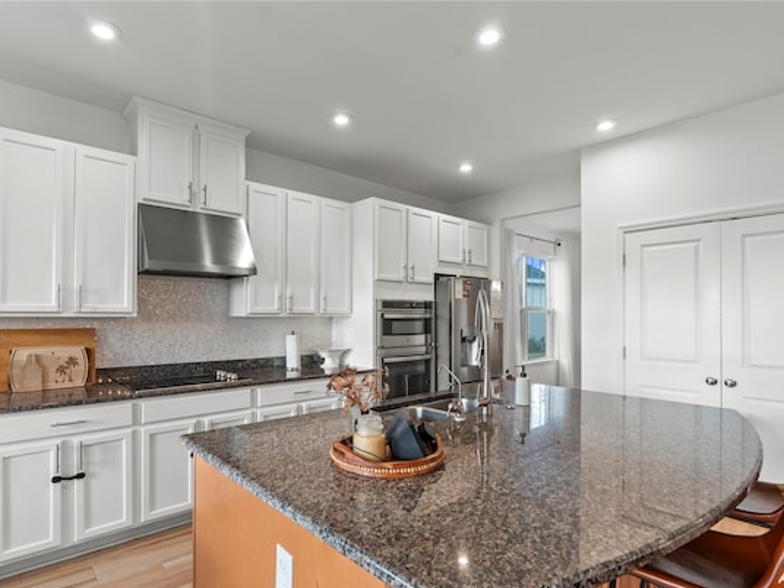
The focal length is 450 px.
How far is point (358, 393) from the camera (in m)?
1.401
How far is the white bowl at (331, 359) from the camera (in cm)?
387.5
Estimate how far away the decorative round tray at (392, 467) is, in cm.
121.2
